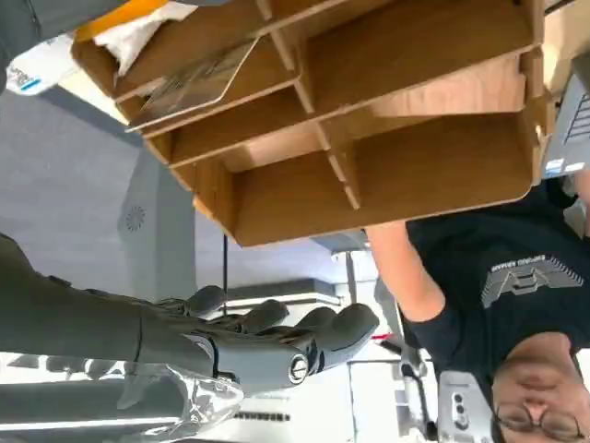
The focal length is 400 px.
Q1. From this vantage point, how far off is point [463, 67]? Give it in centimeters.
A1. 19.6

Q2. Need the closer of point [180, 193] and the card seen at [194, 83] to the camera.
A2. card seen at [194, 83]

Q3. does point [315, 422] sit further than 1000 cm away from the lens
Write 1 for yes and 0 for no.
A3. 0

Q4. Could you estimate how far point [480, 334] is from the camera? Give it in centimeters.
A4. 90.4

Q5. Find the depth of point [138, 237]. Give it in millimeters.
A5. 1312

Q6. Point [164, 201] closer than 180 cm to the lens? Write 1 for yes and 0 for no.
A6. 1

